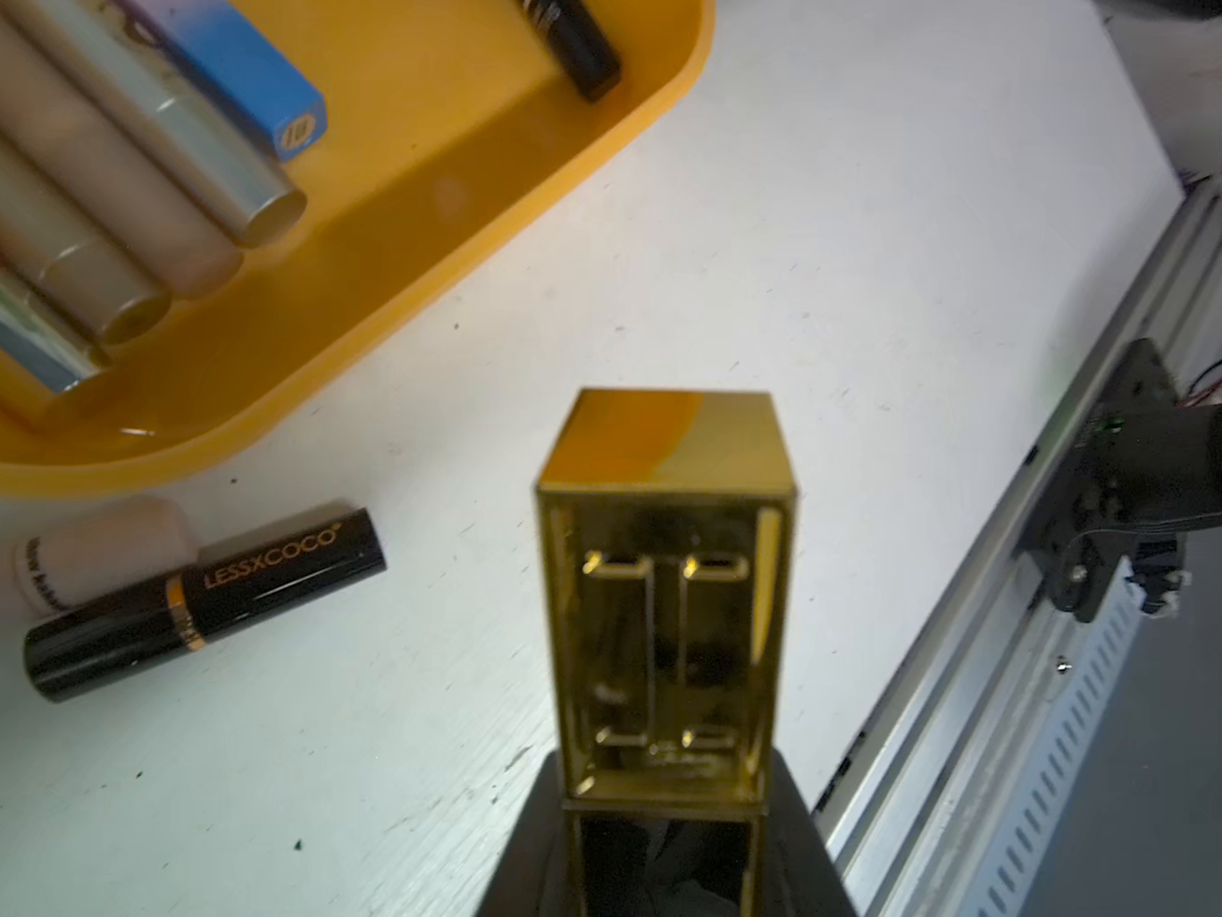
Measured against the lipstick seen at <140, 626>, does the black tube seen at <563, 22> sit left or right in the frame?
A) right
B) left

A

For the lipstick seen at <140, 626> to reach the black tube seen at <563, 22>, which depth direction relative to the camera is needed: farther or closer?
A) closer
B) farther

B

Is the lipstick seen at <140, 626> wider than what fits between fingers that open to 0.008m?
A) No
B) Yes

B

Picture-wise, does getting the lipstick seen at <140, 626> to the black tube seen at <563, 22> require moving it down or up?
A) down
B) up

B

